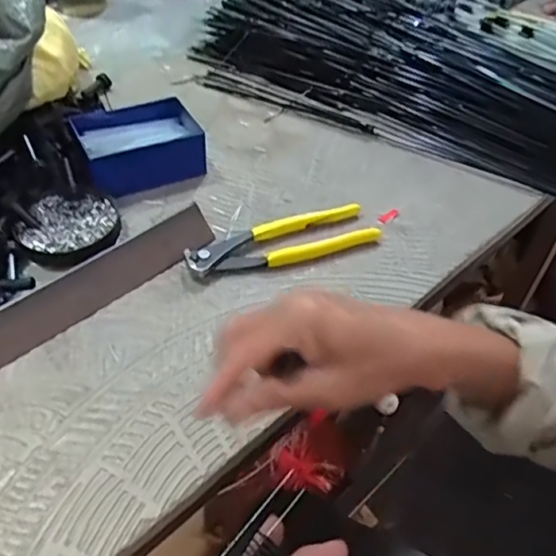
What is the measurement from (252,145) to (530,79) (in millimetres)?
355

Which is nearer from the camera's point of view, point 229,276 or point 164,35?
point 229,276

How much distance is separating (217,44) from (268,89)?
143mm

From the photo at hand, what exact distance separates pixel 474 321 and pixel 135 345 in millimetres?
232

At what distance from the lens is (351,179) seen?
553mm

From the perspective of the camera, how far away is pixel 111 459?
0.331 metres

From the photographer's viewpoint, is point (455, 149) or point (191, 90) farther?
point (191, 90)

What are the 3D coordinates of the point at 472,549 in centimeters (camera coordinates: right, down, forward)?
(37.9, 52.7, 106.5)

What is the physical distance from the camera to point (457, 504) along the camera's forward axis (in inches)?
42.20

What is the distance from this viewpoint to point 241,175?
55.0 cm

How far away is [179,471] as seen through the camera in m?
0.329

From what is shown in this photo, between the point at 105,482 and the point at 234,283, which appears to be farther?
the point at 234,283

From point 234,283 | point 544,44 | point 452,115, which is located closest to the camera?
point 234,283

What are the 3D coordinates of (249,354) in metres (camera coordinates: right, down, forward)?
(-0.014, 0.038, 0.274)

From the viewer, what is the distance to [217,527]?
1.041 meters

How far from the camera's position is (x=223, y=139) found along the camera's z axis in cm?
59.3

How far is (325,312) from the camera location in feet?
0.886

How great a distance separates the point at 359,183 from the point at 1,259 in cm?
33.0

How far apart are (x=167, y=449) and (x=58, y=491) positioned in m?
0.065

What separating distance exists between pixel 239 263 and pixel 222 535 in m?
0.742

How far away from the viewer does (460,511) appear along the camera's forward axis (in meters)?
1.070

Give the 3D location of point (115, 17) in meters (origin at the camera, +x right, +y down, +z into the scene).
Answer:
(-0.250, -0.400, 0.843)

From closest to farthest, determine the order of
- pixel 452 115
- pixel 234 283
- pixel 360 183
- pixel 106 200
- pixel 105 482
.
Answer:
pixel 105 482
pixel 234 283
pixel 106 200
pixel 360 183
pixel 452 115
